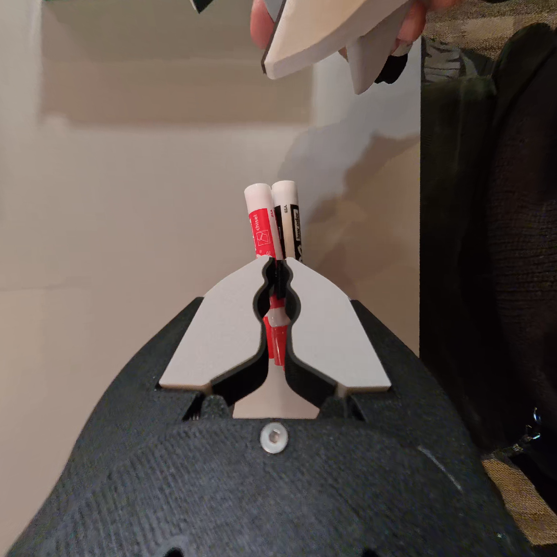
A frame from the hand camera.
Question: How far into the scene is the grey table seen at (120, 211), counting from the camera?
Answer: About 234 mm

Question: From the camera's point of view, is the spot at pixel (105, 76) or the spot at pixel (346, 349) farther away?
Answer: The spot at pixel (105, 76)

Question: distance from the spot at pixel (472, 338) to the grey table seen at (120, 211)?
Answer: About 376 mm

Question: Which one is closer to the lens, the spot at pixel (198, 21) or the spot at pixel (488, 17), in this image?
Answer: The spot at pixel (198, 21)

Question: which of the spot at pixel (530, 268) and the spot at pixel (472, 338) does the camera see from farther away
Answer: The spot at pixel (472, 338)

